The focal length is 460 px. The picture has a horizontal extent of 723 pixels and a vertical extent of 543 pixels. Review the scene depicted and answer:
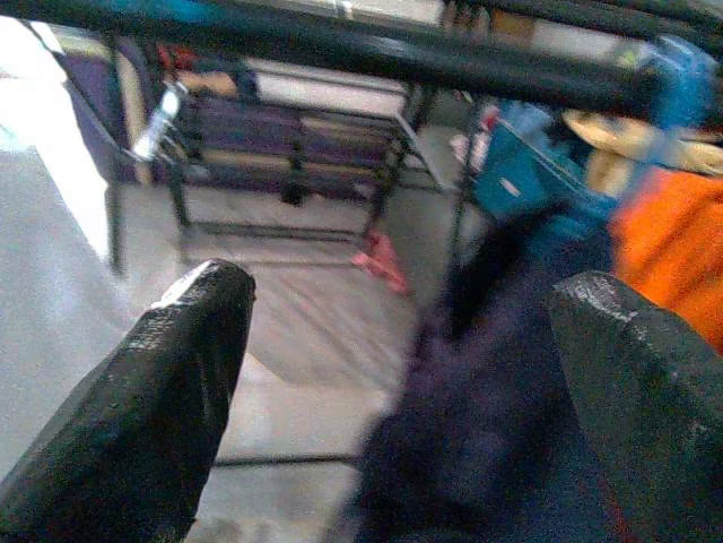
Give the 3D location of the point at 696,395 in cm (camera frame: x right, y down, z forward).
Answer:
(4.5, 1.7, 6.0)

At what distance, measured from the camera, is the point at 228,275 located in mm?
90

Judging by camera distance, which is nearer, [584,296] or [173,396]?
[173,396]

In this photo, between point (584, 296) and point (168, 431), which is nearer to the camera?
point (168, 431)

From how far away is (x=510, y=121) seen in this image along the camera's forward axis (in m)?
0.870

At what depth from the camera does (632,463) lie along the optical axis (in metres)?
0.074

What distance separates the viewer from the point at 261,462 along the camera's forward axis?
84.9cm

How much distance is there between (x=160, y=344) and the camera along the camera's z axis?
0.217 feet

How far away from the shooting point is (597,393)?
3.30 inches

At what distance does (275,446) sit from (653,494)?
88.0 cm

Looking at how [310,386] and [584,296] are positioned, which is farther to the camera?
[310,386]

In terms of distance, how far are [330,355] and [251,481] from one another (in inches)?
11.80

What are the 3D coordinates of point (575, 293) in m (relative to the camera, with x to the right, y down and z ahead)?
(0.043, 0.005, 0.092)

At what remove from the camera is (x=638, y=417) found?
7.1cm

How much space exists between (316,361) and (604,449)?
0.949m

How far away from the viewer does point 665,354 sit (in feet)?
0.222

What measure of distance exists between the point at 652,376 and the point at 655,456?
0.038 ft

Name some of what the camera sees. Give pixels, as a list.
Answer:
- rail (338, 44)
